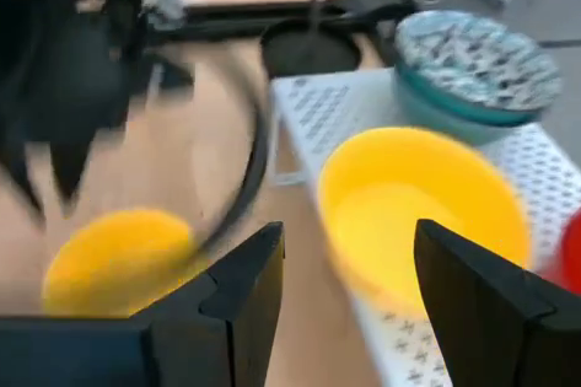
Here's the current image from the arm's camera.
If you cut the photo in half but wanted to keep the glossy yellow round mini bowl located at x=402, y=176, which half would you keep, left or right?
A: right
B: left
A: right
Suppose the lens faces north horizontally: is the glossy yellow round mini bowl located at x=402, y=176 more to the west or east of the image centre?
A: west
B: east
B: east
